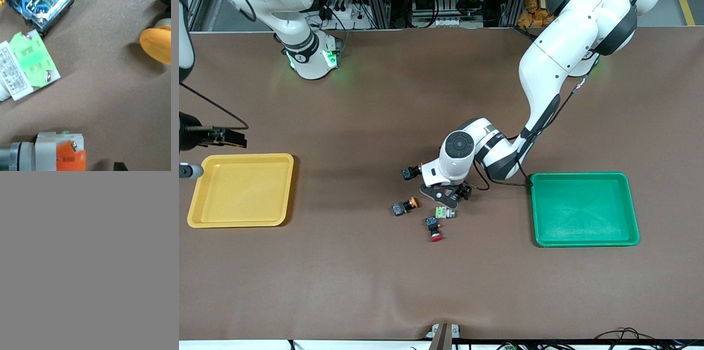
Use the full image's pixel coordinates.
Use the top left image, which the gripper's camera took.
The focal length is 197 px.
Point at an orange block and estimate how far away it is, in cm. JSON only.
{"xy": [41, 163], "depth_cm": 13.0}
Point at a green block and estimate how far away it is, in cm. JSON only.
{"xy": [31, 59], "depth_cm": 12.3}
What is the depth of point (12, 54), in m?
0.122
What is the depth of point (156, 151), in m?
0.165
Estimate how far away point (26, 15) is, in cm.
12.3
